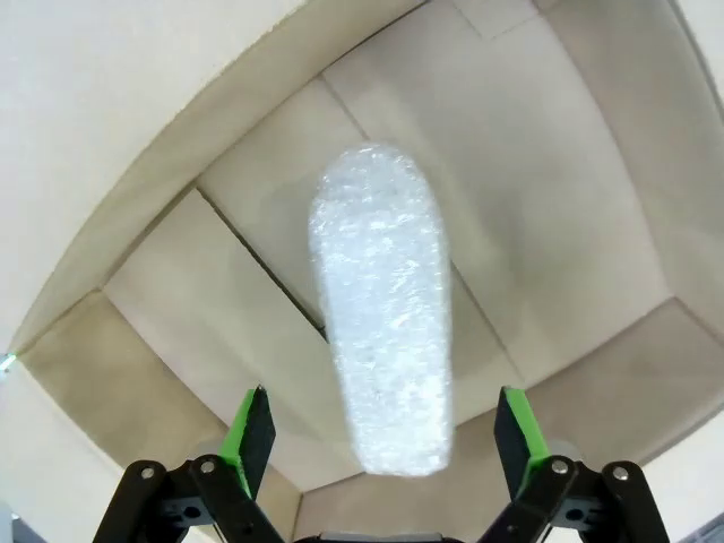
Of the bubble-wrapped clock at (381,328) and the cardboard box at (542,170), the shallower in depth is the bubble-wrapped clock.
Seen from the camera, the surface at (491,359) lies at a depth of 26.3 cm.
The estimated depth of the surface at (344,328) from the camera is 18.2 cm.
